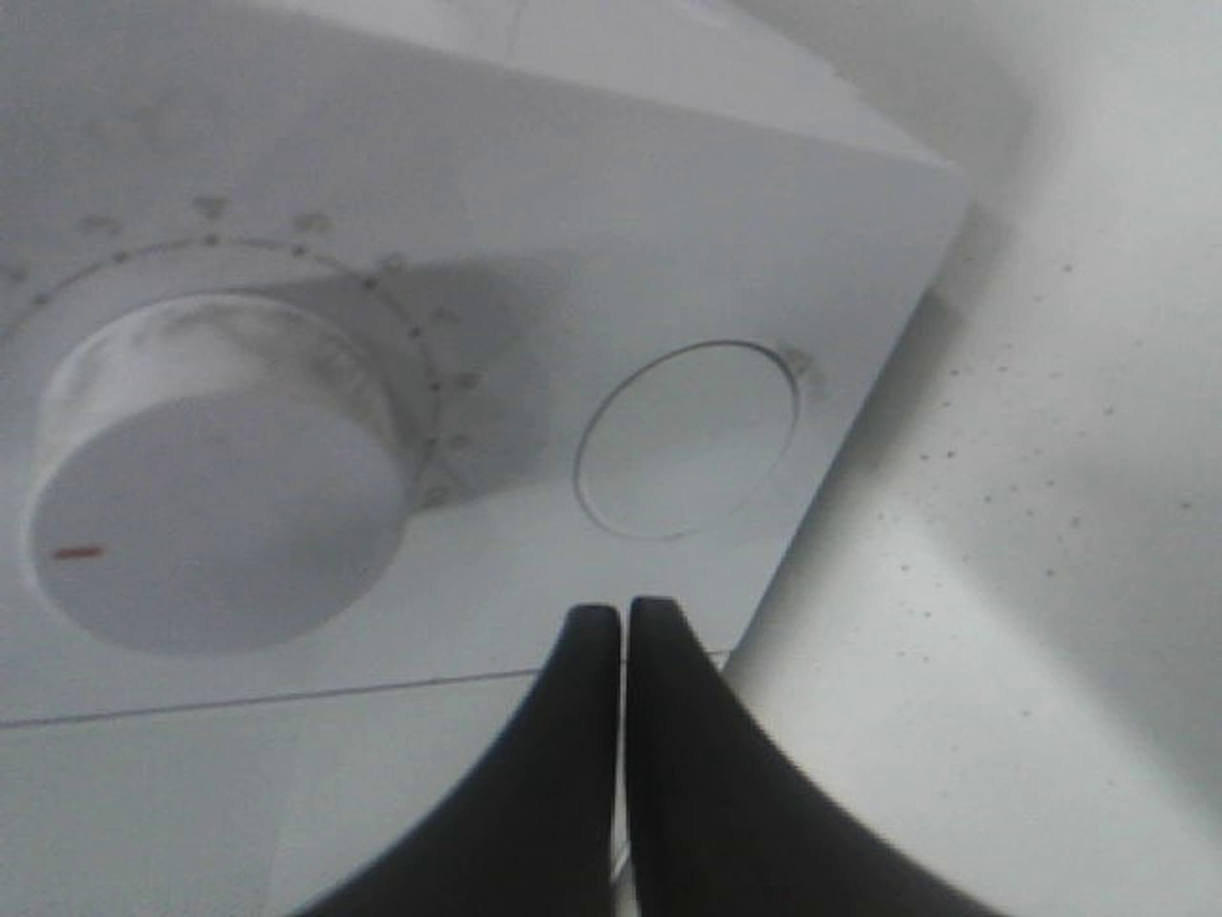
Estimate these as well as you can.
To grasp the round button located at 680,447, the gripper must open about 3.2 cm.
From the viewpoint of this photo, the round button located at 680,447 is 12.9 cm away.
